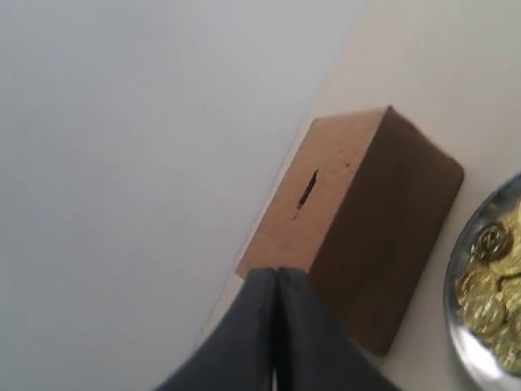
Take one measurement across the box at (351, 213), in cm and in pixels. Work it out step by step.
Actual size: about 16.3 cm
Opposite edges: (282, 178), (429, 254)
Apparent size = sqrt((429 - 282)^2 + (254 - 178)^2) = 165 px
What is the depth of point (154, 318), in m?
0.702
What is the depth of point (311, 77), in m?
0.861
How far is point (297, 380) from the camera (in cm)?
7.3
